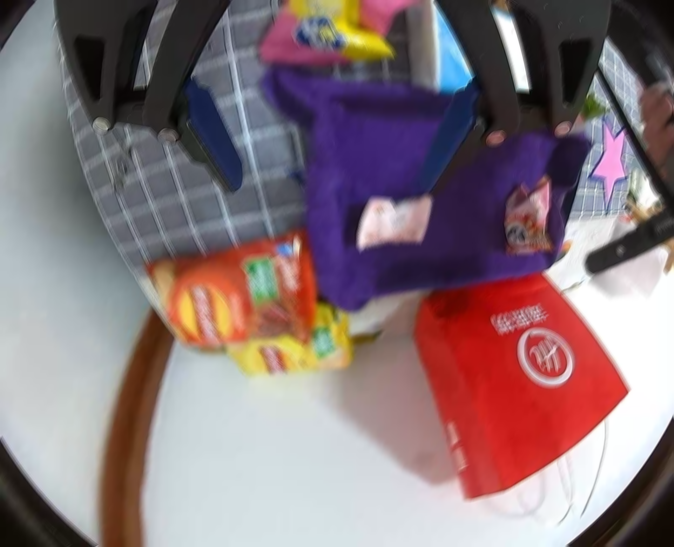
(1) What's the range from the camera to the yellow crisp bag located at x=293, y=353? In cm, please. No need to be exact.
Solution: About 30 cm
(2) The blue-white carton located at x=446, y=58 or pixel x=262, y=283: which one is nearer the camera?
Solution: The blue-white carton located at x=446, y=58
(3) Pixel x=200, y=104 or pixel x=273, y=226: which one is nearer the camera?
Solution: Pixel x=200, y=104
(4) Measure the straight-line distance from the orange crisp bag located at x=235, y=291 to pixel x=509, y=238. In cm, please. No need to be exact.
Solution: About 32 cm
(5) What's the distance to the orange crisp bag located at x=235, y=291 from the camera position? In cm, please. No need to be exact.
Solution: About 24 cm
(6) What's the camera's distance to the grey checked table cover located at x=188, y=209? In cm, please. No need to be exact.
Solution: About 24 cm
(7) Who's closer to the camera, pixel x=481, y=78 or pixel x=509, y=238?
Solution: Pixel x=481, y=78
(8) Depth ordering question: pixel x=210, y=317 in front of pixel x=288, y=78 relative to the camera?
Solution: No
